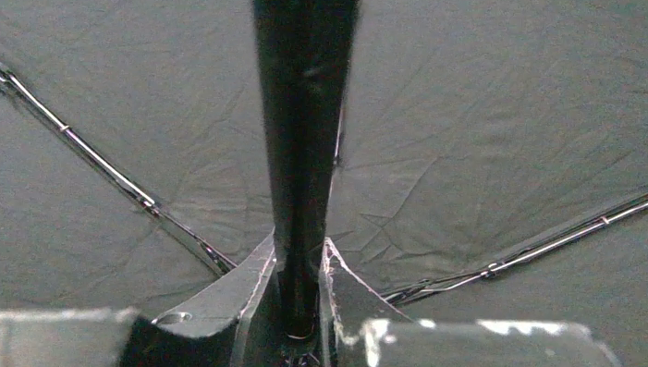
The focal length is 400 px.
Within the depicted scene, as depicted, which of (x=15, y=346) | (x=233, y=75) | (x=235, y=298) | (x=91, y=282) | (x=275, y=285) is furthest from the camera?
(x=233, y=75)

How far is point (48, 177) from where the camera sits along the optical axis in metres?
0.285

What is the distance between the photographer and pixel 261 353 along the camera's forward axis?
0.086 m

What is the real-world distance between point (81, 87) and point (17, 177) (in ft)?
0.271

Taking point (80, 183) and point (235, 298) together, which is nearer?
point (235, 298)

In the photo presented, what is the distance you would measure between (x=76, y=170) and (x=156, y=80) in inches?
3.58

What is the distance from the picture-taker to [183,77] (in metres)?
0.317

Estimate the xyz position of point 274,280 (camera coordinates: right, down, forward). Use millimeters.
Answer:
(-13, 25, 104)

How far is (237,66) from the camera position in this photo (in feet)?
1.055

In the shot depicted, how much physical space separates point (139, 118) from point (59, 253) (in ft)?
0.372

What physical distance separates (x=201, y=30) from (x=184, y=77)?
0.141ft

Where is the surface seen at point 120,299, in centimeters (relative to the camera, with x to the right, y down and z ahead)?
(-14.2, 8.1, 27.2)

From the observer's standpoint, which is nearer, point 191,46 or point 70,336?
point 70,336

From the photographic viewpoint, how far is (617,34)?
35.7cm

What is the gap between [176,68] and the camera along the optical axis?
1.043 ft

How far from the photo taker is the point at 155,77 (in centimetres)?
31.5

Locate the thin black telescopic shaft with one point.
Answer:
(304, 110)

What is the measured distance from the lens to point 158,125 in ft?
1.002
